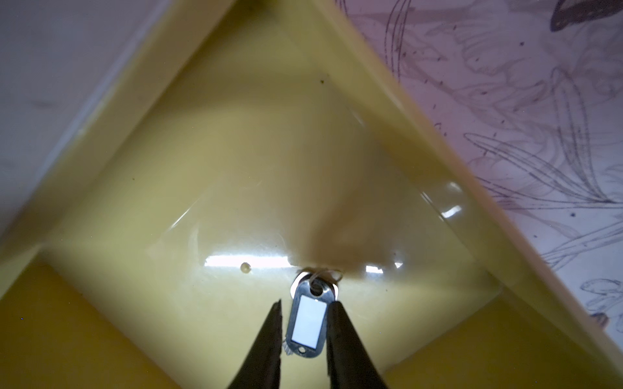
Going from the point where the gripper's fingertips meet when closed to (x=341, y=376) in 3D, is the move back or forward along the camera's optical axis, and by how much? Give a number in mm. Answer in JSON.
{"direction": "back", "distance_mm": 32}

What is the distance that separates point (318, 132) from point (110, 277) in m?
0.15

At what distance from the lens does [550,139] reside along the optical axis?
0.10 m

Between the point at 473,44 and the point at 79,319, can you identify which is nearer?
the point at 473,44

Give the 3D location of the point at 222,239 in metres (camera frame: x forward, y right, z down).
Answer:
(0.121, -0.047, 0.025)

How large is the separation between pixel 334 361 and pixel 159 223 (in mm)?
111

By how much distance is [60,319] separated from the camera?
0.12 m

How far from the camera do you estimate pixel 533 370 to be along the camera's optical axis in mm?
85

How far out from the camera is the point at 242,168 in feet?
0.37

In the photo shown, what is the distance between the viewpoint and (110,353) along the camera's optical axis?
130mm

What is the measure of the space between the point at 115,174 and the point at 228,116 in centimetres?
7.1

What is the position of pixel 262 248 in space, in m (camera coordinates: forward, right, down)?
(0.120, -0.024, 0.029)

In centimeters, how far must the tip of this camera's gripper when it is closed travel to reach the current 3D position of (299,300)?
2.0

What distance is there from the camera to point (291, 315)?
0.377 ft

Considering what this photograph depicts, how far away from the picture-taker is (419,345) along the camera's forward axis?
12.4cm

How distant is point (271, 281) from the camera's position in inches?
4.88

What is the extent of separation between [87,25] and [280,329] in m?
0.16

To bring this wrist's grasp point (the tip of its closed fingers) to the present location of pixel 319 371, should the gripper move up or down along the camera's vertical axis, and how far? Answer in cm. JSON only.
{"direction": "down", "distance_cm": 5.4}

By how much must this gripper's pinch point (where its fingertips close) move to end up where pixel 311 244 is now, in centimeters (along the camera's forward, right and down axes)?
(2.3, 0.2, -2.3)

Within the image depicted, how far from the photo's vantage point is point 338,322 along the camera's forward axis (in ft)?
0.26

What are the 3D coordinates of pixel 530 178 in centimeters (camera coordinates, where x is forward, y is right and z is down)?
(10.4, 10.6, -0.5)

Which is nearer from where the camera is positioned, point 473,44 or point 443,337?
point 473,44

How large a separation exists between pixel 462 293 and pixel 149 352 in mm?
192

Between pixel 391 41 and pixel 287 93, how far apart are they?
5.3 cm

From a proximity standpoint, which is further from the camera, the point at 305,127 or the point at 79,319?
the point at 79,319
